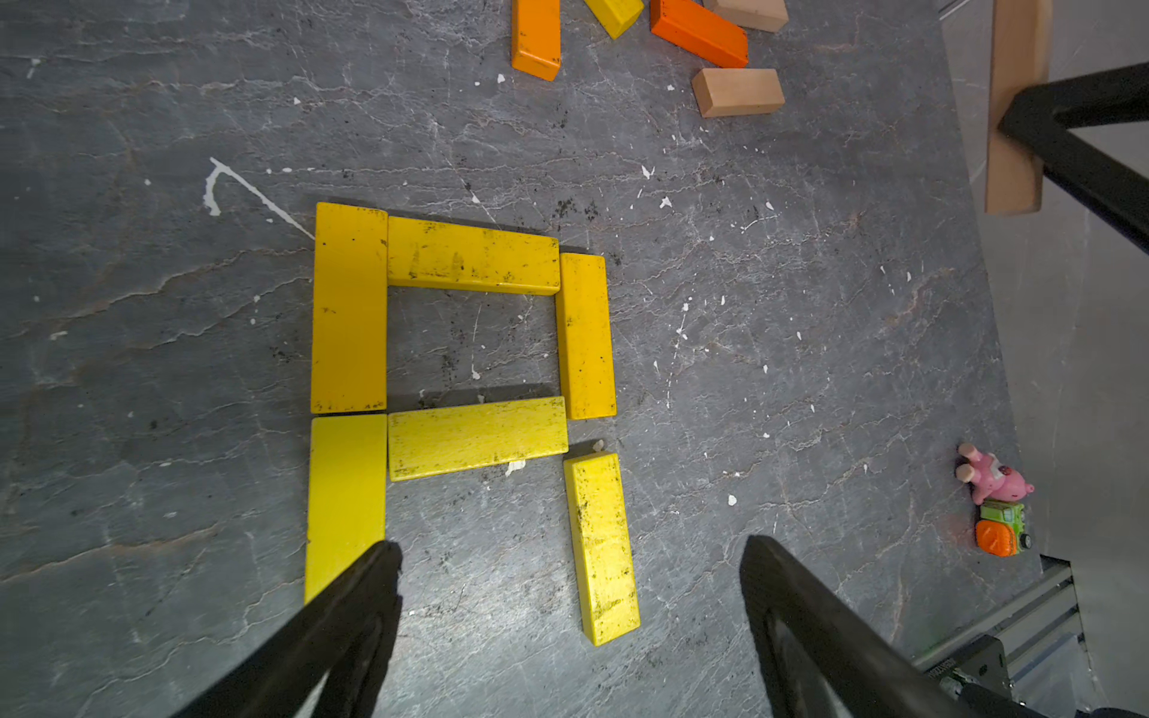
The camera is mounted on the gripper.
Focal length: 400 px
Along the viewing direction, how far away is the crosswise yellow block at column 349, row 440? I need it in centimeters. Around 17.6 cm.
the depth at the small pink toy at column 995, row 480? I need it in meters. Roughly 0.392 m.
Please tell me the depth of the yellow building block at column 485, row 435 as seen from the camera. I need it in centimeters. 20.1 cm from the camera.
